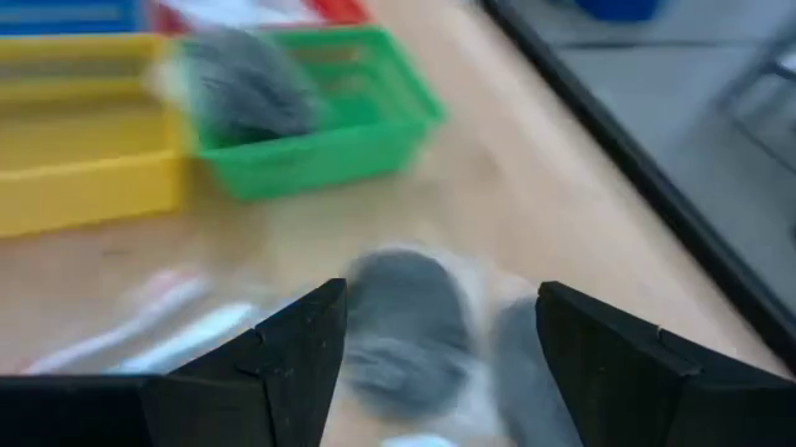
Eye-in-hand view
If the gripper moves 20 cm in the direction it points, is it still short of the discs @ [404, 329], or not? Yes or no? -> No.
